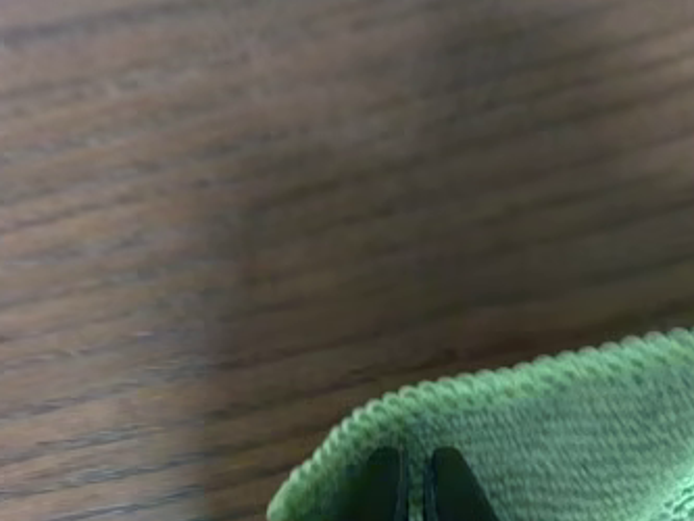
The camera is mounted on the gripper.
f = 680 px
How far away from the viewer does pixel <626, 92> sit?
The camera sees pixel <626, 92> at a depth of 11.1 cm.
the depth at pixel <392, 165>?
Judging by eye, pixel <392, 165> is 11.5 cm from the camera.
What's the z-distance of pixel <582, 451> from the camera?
Pixel <582, 451> is at a depth of 10.4 cm.
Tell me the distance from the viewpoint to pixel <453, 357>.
The range from the camera to pixel <453, 357> is 11.0 cm.
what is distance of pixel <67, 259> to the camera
In camera coordinates, pixel <67, 259> has a depth of 12.1 cm.
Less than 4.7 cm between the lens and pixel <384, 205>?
no
